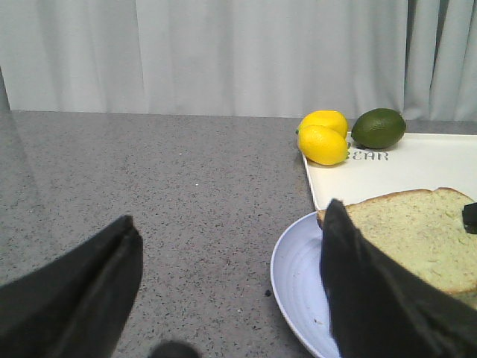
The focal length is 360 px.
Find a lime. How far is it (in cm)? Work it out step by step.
Location: (379, 127)
Endpoints: (378, 108), (378, 149)
Size in the image = 149 - 108 = 41 px
Real size ≈ 6.8 cm
Depth = focal length × real size / size in the image = 360 × 6.8 / 41 = 59.7 cm
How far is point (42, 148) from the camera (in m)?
0.623
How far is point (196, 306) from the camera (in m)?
0.336
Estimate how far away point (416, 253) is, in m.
0.323
